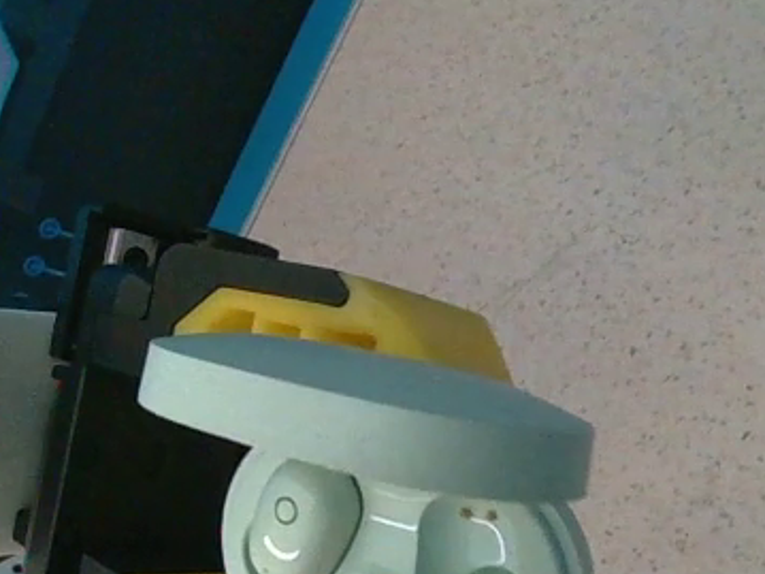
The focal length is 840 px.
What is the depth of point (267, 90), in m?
0.77
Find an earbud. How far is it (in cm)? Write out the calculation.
Position in the image: (305, 521)
Edges: (257, 513), (347, 545)
Size in pixels = sqrt((347 - 257)**2 + (545 - 513)**2) = 96 px
Physical size ~ 1.5 cm
Distance = focal length * physical size / size in pixels = 840 * 1.5 / 96 = 13.1 cm
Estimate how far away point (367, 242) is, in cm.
60.4
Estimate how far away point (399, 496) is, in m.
0.12
